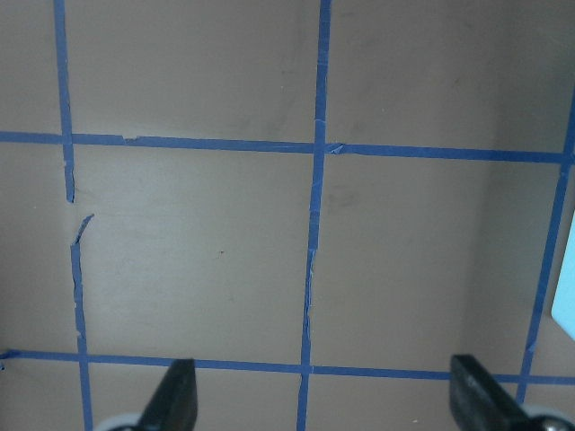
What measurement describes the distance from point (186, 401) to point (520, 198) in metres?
0.388

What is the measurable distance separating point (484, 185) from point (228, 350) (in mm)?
319

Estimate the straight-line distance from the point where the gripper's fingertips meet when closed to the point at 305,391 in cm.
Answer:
33.7

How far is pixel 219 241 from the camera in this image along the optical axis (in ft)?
1.403

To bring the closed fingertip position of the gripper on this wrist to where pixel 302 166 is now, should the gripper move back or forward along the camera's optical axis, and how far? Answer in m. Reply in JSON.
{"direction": "forward", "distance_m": 0.249}

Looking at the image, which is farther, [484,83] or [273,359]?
[273,359]

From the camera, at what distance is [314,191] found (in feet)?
1.358

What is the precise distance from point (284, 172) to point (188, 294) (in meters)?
0.167

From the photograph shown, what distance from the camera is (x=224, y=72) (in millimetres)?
389

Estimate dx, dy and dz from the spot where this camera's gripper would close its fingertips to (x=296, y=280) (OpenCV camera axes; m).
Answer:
(-0.008, 0.011, 0.276)

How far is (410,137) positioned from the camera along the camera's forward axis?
0.399 metres

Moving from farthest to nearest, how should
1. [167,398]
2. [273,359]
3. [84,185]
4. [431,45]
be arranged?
[273,359]
[84,185]
[431,45]
[167,398]

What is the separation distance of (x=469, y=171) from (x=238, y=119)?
23.0 cm

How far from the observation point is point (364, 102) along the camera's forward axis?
1.289 ft

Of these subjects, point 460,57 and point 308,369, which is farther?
point 308,369

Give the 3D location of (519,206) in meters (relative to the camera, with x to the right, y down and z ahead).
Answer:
(0.226, -0.006, 0.413)

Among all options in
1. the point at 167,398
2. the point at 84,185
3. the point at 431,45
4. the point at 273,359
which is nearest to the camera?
the point at 167,398

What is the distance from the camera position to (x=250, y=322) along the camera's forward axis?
44.8 cm

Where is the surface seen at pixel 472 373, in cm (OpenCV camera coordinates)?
(5.6, 5.0, 12.8)

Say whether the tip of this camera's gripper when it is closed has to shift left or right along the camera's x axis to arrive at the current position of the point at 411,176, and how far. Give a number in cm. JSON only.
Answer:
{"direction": "right", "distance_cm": 10.5}

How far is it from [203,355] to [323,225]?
19.7cm

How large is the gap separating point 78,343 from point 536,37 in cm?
55.8

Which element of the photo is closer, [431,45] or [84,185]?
[431,45]

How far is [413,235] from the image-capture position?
422mm

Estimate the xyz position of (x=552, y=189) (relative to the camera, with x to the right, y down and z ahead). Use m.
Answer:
(0.256, -0.022, 0.408)

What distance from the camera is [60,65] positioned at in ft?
1.283

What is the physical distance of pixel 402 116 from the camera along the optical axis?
39.5 centimetres
